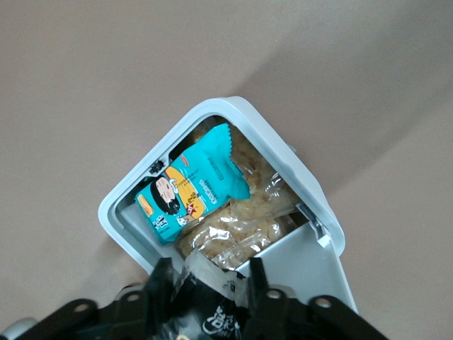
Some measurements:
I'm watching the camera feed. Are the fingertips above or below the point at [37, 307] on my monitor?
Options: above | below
above
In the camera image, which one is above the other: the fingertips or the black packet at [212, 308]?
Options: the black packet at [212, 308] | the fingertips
the fingertips
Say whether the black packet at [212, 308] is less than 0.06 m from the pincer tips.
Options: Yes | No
Yes
